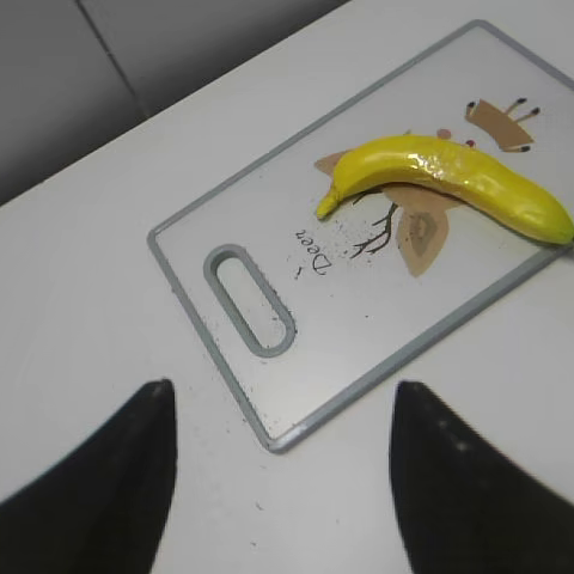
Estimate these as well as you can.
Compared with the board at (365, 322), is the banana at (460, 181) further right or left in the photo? right
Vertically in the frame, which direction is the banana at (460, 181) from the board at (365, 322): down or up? up
